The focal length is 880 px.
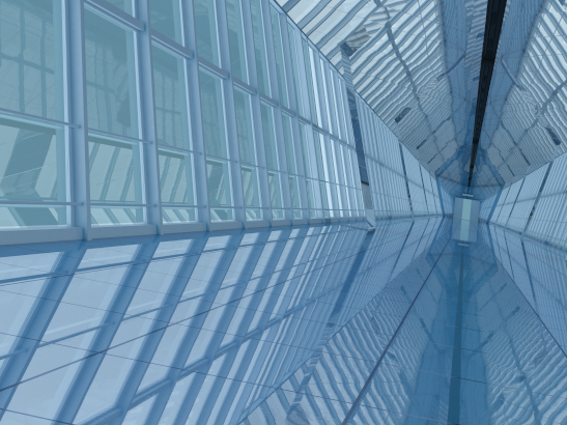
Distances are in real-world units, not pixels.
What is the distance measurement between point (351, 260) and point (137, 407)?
805 centimetres

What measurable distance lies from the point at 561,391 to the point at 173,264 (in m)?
3.65

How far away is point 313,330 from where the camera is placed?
5312 mm

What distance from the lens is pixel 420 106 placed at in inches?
1219

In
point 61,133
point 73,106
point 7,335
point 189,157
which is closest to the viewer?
point 7,335

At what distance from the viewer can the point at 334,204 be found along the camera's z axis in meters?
22.7

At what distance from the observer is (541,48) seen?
15779 millimetres

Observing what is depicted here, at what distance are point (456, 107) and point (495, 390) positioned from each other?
23.5 m

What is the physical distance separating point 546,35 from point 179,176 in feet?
50.0

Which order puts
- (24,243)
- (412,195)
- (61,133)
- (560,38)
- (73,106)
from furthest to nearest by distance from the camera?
(412,195), (61,133), (560,38), (73,106), (24,243)

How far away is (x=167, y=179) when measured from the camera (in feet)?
91.5

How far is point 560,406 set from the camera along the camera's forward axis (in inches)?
167

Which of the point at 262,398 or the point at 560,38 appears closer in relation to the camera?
the point at 262,398

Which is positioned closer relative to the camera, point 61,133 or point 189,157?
point 189,157

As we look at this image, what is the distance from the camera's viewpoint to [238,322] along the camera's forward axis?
16.9 ft

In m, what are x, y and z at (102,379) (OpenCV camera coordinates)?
(-0.61, 0.52, 3.44)

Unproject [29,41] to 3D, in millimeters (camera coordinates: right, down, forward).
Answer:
(-9825, -6307, 34384)

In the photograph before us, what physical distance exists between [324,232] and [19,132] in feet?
63.8

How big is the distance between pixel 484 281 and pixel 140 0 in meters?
5.23

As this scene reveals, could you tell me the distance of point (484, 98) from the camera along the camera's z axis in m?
24.2

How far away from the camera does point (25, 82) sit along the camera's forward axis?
3384 cm

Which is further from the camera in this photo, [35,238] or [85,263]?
[35,238]

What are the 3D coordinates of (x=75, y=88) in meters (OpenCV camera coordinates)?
(-1.96, -1.12, 8.51)
